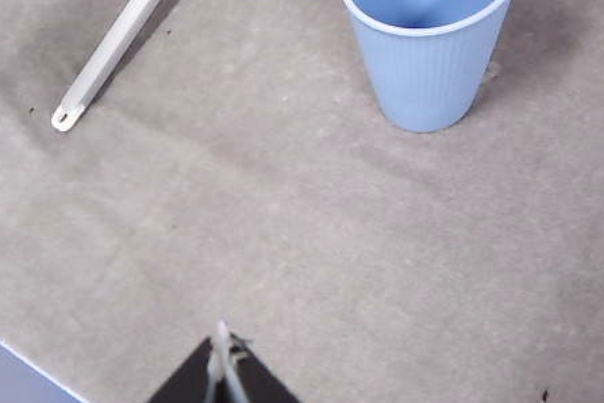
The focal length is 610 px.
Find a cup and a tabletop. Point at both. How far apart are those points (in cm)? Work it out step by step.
Cup: pixel (430, 12), depth: about 34.7 cm
Tabletop: pixel (322, 252), depth: about 36.4 cm
Difference in the image plane: about 14.8 cm
Depth difference = 36.4 - 34.7 = 1.7 cm
Straight-line distance = sqrt(difference in the image plane^2 + depth difference^2) = sqrt(14.8^2 + 1.7^2) = 14.9 cm
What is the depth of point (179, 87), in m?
0.439
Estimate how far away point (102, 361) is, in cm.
37.6
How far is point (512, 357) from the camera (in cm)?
31.5
